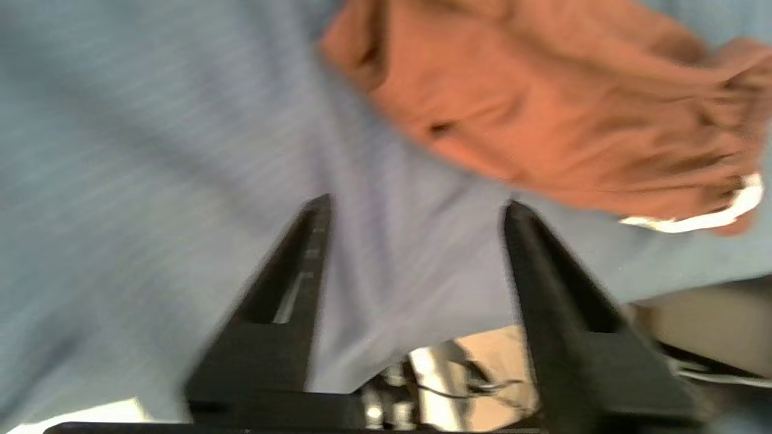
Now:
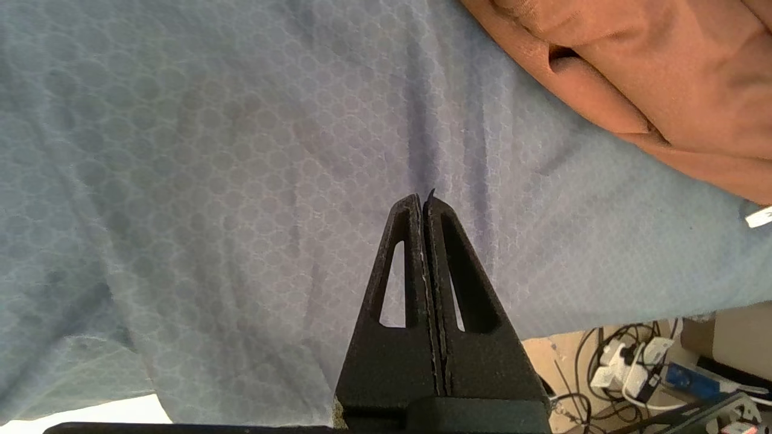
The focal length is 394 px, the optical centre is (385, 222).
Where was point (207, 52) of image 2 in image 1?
[157, 157]
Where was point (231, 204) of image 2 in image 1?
[180, 261]
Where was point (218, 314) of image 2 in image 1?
[174, 340]
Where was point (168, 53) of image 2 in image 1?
[128, 162]
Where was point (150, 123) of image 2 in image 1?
[118, 213]
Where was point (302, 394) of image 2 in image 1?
hidden
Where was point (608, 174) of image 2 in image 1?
[497, 207]
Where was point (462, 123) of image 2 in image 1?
[366, 180]
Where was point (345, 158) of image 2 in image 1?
[269, 218]
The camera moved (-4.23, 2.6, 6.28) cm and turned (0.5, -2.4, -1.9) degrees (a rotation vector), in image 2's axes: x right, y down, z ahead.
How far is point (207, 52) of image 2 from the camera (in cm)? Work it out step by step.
In image 1: (157, 157)
Lens distortion: small
Without the rotation = (157, 157) rotated by (-0.5, 2.4, 1.9) degrees = (181, 155)
Parallax in y = 155 - 52 = 103 px
Pixels from centre = 155 - 222 = -67 px
Depth = (focal length * move down - pixels from centre * move ahead) / parallax = (394 * 2.6 - (-67) * 6.28) / 103 = (1024.4 - (-420.76)) / 103 = 1445.16 / 103 = 14.0 cm
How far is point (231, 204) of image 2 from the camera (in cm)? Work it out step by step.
In image 1: (180, 261)
Lens distortion: small
Without the rotation = (180, 261) rotated by (-0.5, 2.4, 1.9) degrees = (199, 257)
Parallax in y = 257 - 204 = 53 px
Pixels from centre = 257 - 222 = 35 px
Depth = (focal length * move down - pixels from centre * move ahead) / parallax = (394 * 2.6 - 35 * 6.28) / 53 = (1024.4 - 219.8) / 53 = 804.6 / 53 = 15.2 cm
